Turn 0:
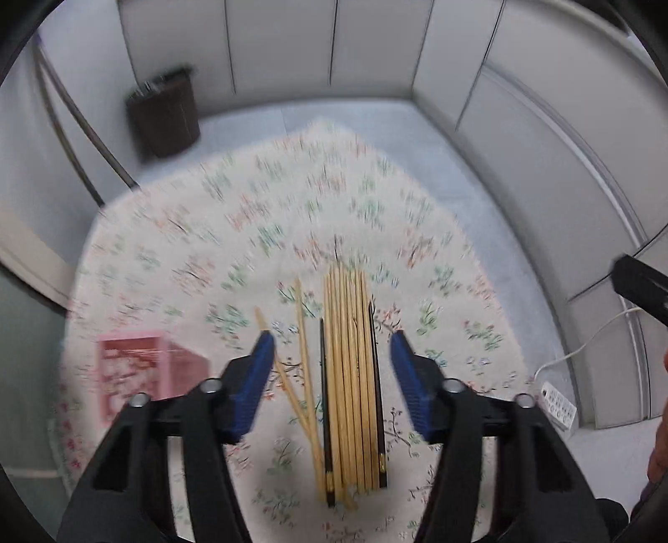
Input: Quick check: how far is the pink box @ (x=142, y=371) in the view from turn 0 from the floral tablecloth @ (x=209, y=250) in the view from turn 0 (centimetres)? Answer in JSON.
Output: {"estimate_cm": 16.3}
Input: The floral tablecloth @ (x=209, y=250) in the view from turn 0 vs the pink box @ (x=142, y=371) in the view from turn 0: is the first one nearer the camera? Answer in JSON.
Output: {"estimate": false}
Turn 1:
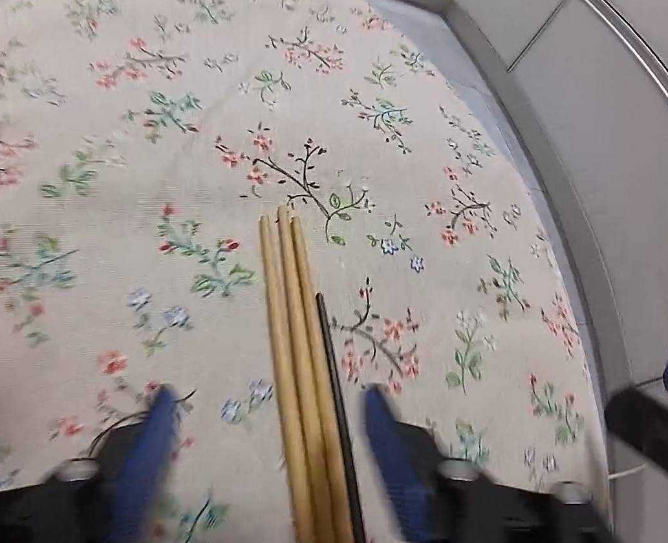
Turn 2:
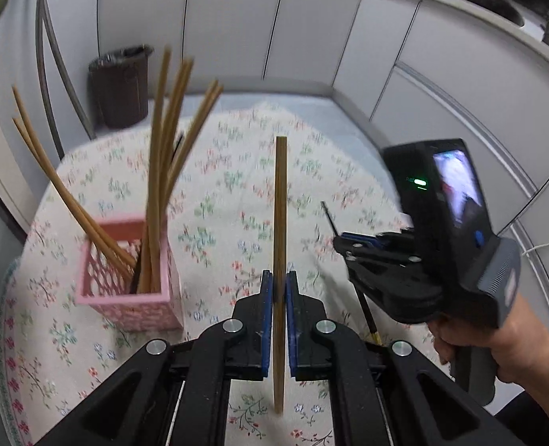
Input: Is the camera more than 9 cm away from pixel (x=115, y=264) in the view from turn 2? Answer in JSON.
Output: {"estimate": true}
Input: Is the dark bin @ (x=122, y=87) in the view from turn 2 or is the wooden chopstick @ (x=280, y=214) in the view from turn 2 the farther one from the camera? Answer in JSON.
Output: {"estimate": "dark bin"}
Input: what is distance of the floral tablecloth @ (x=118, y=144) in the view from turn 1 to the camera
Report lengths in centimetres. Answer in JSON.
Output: {"estimate_cm": 17.3}
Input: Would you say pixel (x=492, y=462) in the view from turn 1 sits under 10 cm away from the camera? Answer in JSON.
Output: {"estimate": false}
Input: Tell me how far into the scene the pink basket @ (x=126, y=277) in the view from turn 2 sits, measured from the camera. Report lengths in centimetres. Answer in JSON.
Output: {"estimate_cm": 19.8}
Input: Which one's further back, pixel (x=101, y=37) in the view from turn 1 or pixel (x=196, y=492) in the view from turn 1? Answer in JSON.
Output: {"estimate": "pixel (x=101, y=37) in the view from turn 1"}
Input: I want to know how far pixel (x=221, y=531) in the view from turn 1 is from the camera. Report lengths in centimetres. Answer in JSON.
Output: {"estimate_cm": 12.7}
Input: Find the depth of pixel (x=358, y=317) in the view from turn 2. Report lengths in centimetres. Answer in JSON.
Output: {"estimate_cm": 26.3}
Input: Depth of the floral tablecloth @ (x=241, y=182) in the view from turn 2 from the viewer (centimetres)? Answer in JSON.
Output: {"estimate_cm": 35.2}
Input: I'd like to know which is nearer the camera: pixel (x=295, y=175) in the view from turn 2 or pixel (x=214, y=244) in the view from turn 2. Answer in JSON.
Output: {"estimate": "pixel (x=214, y=244) in the view from turn 2"}
